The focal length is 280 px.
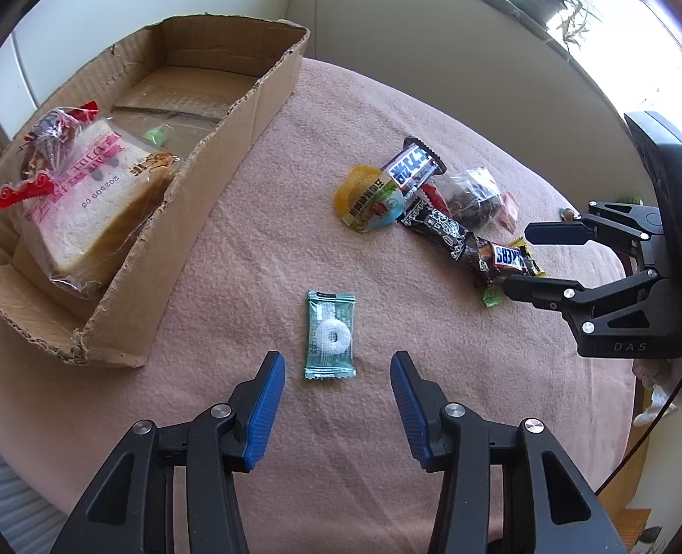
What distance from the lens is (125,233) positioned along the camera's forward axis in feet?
0.326

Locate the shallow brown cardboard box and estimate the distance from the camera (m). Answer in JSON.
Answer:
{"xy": [235, 123], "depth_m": 0.111}

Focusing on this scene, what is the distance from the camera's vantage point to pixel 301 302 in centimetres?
14.4

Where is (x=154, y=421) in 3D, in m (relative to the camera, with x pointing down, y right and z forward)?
(0.071, -0.093, 0.100)

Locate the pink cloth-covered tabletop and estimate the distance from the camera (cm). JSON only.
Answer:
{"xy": [253, 239], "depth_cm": 15.0}

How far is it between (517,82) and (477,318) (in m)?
0.663

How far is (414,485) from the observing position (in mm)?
125

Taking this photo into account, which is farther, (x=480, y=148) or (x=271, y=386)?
(x=480, y=148)

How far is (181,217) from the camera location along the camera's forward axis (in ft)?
0.329

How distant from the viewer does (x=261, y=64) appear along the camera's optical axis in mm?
184

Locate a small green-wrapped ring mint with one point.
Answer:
[329,333]

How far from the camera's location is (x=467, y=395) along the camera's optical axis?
0.503 feet

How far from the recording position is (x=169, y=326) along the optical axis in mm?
120

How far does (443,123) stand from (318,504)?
0.338 meters

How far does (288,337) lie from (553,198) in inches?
14.33

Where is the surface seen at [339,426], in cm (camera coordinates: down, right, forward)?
(7.7, 0.0, 12.7)

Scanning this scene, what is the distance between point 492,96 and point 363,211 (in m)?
0.656

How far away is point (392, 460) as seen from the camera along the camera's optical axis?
12.7cm

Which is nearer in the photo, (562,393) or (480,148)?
(562,393)

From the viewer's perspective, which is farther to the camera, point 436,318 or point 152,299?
point 436,318
